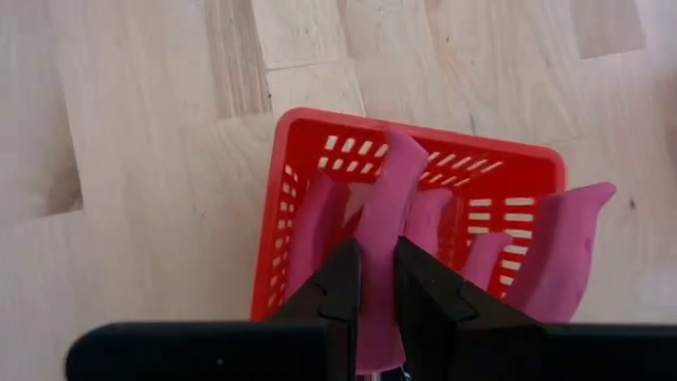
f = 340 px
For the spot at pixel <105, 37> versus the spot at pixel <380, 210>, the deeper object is the spot at pixel <105, 37>.
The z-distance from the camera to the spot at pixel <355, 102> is 7 in.
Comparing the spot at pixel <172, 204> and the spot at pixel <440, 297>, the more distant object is the spot at pixel <172, 204>.
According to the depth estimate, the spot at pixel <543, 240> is 4 in from the camera.
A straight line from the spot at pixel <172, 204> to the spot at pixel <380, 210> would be 4 in long.
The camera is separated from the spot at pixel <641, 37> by 8 in.
